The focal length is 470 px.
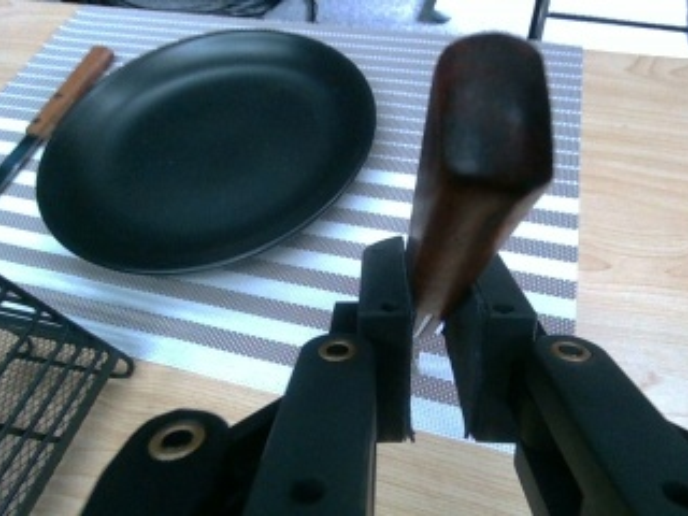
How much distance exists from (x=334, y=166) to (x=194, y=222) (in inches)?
3.52

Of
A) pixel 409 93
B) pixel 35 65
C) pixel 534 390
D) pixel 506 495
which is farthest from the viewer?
pixel 35 65

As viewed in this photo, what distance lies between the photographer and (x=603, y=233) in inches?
9.87

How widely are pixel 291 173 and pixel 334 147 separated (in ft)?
0.104

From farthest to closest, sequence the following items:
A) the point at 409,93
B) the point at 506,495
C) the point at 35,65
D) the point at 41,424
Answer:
the point at 35,65
the point at 409,93
the point at 41,424
the point at 506,495

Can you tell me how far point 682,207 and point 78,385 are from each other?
335mm

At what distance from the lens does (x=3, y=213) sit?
0.325 metres

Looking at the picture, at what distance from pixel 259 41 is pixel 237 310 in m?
0.209

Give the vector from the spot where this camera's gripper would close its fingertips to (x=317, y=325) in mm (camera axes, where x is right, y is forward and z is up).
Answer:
(-31, 136, -29)

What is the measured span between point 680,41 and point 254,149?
140.7 centimetres

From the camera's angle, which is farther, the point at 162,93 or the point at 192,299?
the point at 162,93

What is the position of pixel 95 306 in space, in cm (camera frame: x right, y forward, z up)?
(-14.0, 27.5, -2.7)

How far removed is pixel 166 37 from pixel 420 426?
38.5cm

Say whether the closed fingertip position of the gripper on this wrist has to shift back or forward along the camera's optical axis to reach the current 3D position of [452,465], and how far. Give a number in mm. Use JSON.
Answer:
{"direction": "forward", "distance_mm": 91}

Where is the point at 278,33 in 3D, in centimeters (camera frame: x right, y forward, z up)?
(-4.8, 34.6, 16.5)

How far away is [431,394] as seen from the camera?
22.0 centimetres

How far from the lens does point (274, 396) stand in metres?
0.231

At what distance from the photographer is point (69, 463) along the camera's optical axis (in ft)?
0.753

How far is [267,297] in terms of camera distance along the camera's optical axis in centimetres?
26.1

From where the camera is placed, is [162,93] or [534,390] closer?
[534,390]

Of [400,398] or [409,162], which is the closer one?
[400,398]

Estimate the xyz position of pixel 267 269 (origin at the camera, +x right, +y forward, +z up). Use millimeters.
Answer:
(-43, 271, -7)

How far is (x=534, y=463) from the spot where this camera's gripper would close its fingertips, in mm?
50

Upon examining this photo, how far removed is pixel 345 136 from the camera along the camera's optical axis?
0.296 metres

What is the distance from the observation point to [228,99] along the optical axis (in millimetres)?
340

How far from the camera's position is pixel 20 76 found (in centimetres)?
41.2

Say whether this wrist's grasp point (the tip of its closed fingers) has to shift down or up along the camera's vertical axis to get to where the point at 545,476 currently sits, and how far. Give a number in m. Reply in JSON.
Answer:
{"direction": "down", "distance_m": 0.026}
